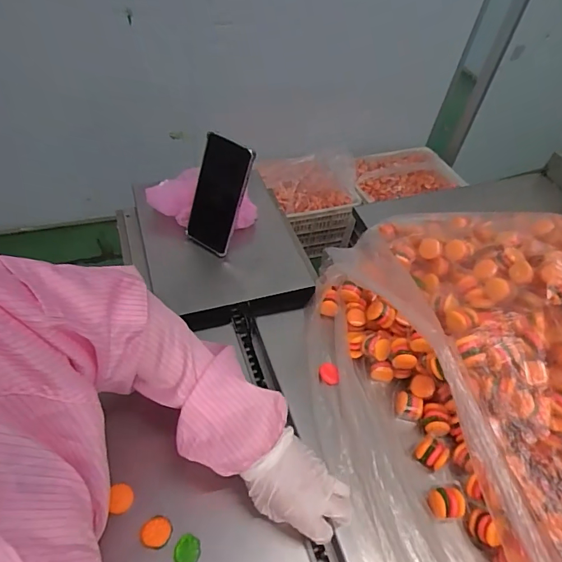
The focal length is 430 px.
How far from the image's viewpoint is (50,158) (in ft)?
5.661

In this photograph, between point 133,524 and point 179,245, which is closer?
point 133,524

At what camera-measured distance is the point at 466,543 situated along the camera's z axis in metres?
0.451

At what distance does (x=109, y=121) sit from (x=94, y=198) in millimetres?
338

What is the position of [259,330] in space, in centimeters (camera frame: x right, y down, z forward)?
(-3.1, 7.3, 63.2)

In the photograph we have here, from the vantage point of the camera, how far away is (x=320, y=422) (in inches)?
20.43

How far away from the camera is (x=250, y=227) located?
2.308 ft

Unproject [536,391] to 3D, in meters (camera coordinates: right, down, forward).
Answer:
(0.268, 0.116, 0.451)

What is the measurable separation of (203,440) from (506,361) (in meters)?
0.333

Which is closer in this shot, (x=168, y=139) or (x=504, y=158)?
(x=168, y=139)

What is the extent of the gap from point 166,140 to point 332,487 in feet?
5.473

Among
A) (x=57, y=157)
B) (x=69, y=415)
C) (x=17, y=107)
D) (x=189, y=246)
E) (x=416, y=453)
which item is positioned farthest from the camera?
(x=57, y=157)

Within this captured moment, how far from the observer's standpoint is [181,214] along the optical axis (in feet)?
2.231

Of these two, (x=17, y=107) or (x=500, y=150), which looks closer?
(x=17, y=107)

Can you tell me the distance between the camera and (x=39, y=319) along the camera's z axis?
309 millimetres

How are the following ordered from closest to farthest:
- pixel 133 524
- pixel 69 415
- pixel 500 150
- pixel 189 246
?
pixel 69 415
pixel 133 524
pixel 189 246
pixel 500 150

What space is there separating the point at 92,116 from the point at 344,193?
1.073 metres

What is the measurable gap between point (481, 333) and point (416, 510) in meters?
0.206

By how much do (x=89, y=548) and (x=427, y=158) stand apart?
1986mm

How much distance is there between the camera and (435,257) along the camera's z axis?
0.604 meters

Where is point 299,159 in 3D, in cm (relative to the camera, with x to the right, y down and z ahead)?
(7.0, -45.8, 162.2)

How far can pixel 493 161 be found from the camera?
2.053 m

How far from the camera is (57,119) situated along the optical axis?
1.653 metres
